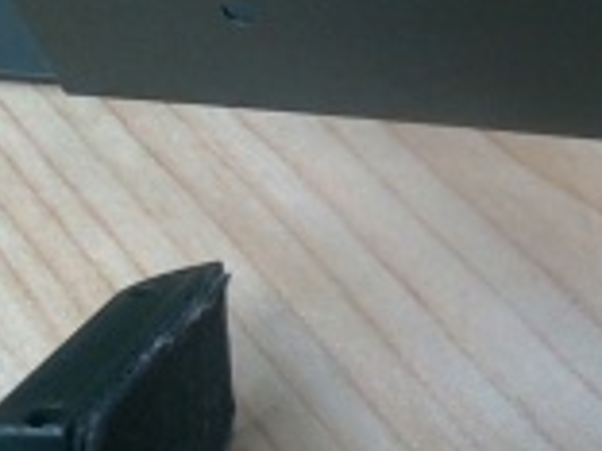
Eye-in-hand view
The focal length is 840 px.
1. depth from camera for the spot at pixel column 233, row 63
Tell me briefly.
It's 0.126 m away.
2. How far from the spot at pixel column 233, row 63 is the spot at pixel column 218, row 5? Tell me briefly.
About 0.011 m.
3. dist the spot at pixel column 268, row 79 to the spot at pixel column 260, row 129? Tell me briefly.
Just about 0.008 m.
